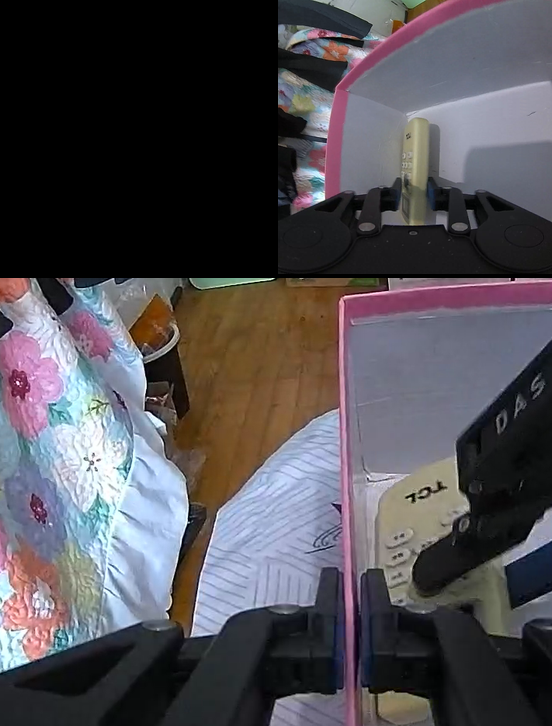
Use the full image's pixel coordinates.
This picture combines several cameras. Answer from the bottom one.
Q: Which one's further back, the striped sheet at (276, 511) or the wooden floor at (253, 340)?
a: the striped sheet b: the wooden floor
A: b
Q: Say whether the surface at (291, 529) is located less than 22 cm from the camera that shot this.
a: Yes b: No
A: b
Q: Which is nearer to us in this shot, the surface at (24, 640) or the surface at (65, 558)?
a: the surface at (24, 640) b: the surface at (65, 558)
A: a
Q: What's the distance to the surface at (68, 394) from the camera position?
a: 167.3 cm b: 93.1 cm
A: b
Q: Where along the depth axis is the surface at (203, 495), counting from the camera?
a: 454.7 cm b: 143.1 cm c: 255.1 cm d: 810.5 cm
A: b
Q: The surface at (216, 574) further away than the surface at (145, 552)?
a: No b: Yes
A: a
